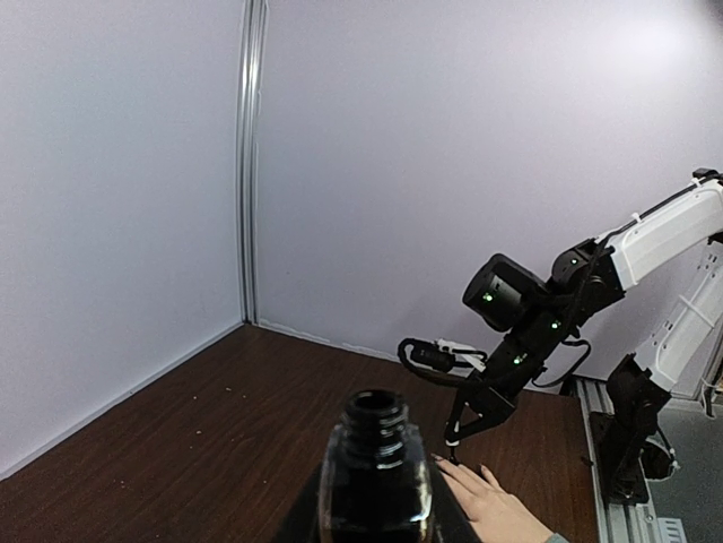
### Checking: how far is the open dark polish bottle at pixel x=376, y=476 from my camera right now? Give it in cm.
6.2 cm

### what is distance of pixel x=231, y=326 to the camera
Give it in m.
0.826 m

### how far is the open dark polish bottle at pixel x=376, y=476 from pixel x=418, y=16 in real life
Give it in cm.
72.6 cm

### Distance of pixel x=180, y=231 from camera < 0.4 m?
No

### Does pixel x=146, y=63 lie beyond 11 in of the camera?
Yes

